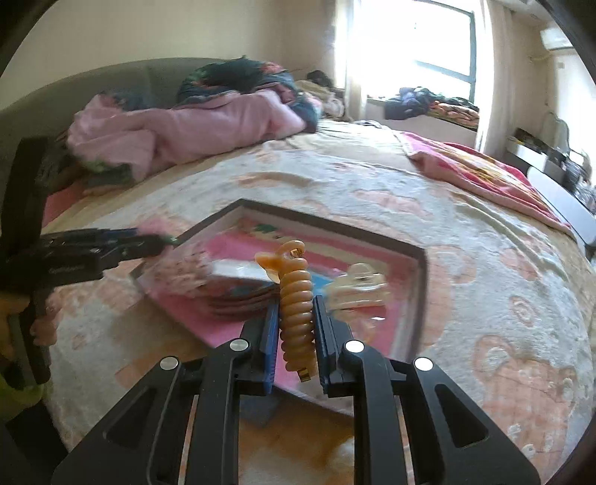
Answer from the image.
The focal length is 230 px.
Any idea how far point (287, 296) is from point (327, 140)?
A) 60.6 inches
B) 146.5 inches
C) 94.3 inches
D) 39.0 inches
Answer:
D) 39.0 inches
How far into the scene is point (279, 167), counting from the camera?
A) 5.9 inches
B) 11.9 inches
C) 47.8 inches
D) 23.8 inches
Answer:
D) 23.8 inches
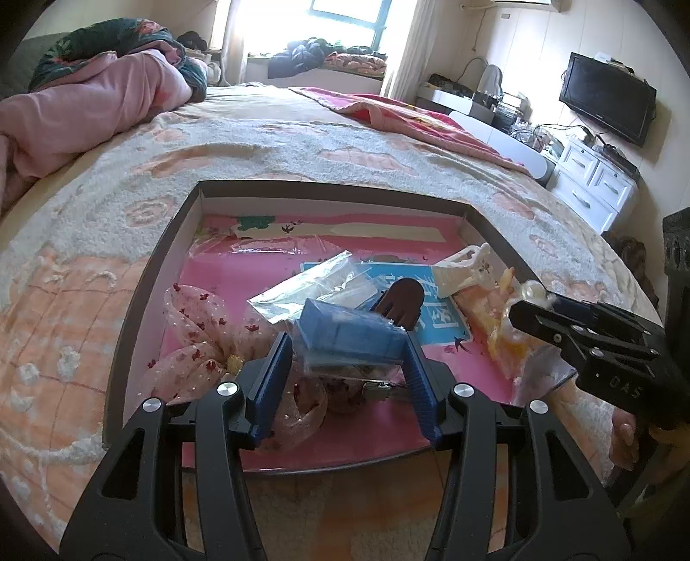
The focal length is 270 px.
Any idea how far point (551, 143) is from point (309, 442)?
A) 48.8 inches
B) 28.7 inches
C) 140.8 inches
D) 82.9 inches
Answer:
D) 82.9 inches
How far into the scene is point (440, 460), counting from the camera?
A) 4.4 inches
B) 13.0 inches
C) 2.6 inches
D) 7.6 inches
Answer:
A) 4.4 inches
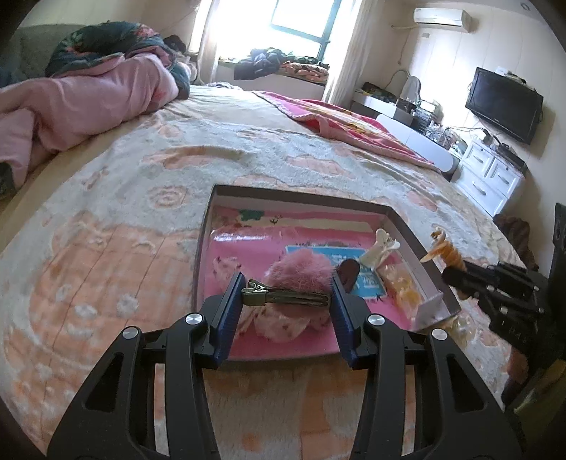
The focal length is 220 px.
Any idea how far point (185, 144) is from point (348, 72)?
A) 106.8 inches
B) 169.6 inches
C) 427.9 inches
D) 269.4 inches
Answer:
A) 106.8 inches
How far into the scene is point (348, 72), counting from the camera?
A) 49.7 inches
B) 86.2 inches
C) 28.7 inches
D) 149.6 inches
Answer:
B) 86.2 inches
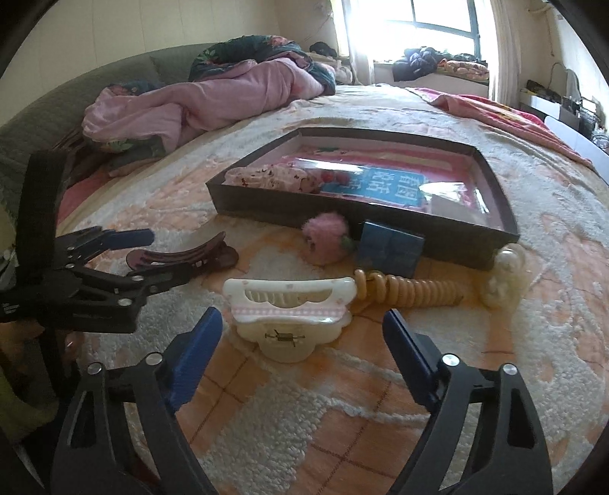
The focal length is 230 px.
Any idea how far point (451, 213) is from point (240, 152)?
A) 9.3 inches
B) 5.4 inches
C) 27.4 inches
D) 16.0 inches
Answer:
D) 16.0 inches
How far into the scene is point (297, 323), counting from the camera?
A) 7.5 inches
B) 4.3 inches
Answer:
B) 4.3 inches
